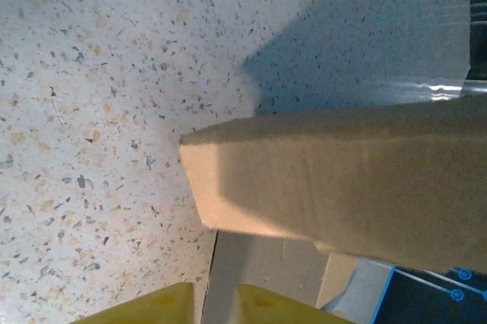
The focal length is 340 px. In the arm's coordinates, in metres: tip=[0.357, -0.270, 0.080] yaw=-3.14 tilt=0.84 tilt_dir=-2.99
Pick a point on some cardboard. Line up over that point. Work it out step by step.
Cardboard: at (383, 183)
Where the gripper would land: (91, 223)
Error right in the picture ≈ 0.031 m
Error up in the picture ≈ 0.034 m
Picture right, in the arm's axes = (cos(yaw), sin(yaw)) = (cos(-3.14), sin(-3.14)) = (-1.000, -0.002)
Picture up, in the arm's axes = (-sin(yaw), cos(yaw)) = (0.002, -1.000)
Move = error right · picture right + error up · picture up = 0.031 · (-1.000, -0.002) + 0.034 · (0.002, -1.000) = (-0.031, -0.034) m
New position = tip + move = (0.357, -0.270) + (-0.031, -0.034) = (0.326, -0.304) m
Length of the move = √((-0.031)² + (-0.034)²) = 0.046 m
Already lined up (within 0.02 m)? 0.046 ≥ 0.02, so no
